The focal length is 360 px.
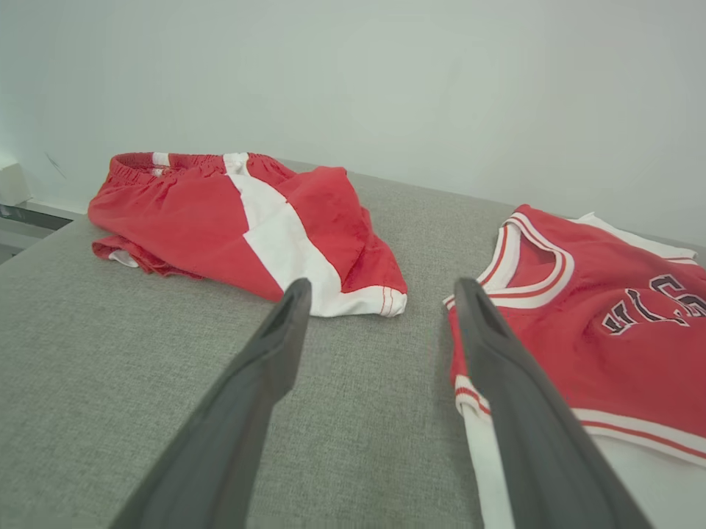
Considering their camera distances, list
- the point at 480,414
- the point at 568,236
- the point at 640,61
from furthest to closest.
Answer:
the point at 640,61 → the point at 568,236 → the point at 480,414

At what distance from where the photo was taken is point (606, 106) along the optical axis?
1.592 feet

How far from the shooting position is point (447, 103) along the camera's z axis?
0.53 m

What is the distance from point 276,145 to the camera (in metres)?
0.62

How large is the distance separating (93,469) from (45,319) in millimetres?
113

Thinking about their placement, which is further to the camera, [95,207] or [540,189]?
[540,189]

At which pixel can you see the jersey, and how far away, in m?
(643, 353), 0.203 m

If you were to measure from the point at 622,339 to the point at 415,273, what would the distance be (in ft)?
0.47

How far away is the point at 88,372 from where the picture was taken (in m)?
0.20

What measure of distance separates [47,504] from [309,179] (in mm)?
222

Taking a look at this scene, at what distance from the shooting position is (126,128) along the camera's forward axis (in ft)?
2.19

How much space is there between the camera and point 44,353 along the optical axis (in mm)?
207

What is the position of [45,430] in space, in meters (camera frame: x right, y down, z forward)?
(-0.146, 0.079, 0.174)

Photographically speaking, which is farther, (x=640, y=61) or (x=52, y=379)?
(x=640, y=61)

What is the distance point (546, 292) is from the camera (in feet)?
0.80

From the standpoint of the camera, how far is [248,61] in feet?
1.84

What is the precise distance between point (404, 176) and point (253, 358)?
1.851 feet

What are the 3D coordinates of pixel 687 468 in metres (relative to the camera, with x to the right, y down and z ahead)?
(0.164, 0.101, 0.159)
